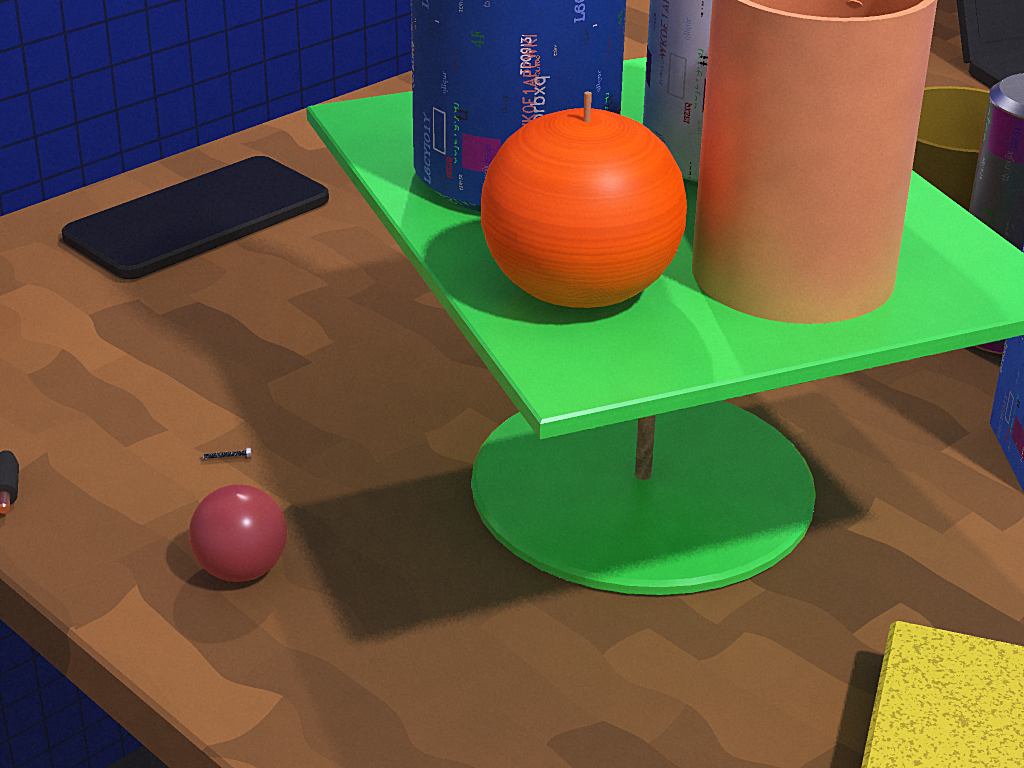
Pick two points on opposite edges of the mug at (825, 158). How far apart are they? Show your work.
Real size: about 7.2 cm
Edges: (701, 148), (912, 165)
Size in the image = sqrt((912 - 701)^2 + (165 - 148)^2) = 212 px
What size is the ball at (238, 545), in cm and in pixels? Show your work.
Real size: about 3.9 cm
Edges: (238, 484), (238, 581)
Size in the image = 581 - 484 = 97 px
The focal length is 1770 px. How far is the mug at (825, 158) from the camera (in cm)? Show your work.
Distance = focal length * real size / size in the image = 1770 * 7.2 / 212 = 60.1 cm
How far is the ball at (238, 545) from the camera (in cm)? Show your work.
Distance = focal length * real size / size in the image = 1770 * 3.9 / 97 = 71.2 cm
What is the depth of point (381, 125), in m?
0.76
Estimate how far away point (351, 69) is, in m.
1.43
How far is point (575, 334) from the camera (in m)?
0.62
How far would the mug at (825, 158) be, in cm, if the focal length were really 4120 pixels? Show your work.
Distance = focal length * real size / size in the image = 4120 * 7.2 / 212 = 139.9 cm
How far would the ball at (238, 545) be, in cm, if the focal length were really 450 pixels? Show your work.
Distance = focal length * real size / size in the image = 450 * 3.9 / 97 = 18.1 cm
